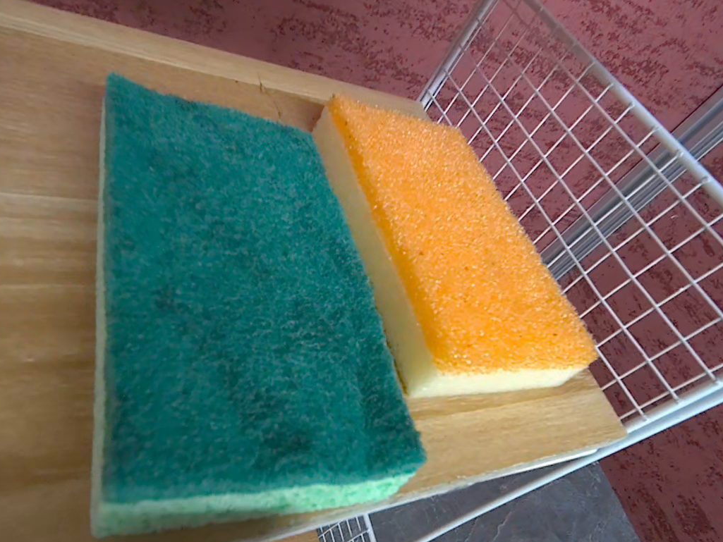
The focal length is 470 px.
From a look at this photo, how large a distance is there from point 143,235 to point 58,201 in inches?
1.65

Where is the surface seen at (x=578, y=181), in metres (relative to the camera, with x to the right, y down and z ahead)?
(0.257, -0.097, 0.633)

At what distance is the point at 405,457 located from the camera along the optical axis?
0.348 feet

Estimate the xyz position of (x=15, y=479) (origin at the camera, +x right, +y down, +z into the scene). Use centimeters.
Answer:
(-6.8, 3.8, 8.2)

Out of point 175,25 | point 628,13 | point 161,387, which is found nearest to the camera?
point 161,387

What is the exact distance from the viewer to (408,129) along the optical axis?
0.210 meters

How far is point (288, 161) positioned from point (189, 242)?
5.1 cm

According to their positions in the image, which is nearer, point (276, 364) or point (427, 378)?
point (276, 364)

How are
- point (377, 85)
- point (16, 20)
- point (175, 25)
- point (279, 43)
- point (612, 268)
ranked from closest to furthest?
point (16, 20) < point (175, 25) < point (279, 43) < point (377, 85) < point (612, 268)

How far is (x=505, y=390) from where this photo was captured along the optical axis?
0.166 metres

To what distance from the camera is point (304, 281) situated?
0.126m

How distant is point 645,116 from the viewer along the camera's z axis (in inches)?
7.76

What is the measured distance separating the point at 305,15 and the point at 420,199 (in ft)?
0.781

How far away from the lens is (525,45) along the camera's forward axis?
448 mm

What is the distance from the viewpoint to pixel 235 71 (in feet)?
0.707

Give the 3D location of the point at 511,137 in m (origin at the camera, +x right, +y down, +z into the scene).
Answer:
(0.148, -0.125, 0.529)

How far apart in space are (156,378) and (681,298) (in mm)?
674

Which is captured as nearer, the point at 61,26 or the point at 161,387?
the point at 161,387

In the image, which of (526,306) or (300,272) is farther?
(526,306)

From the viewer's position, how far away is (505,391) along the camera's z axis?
169 mm

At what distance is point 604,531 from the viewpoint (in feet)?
1.742

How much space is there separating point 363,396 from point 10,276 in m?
0.091

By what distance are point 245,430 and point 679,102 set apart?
2.126ft
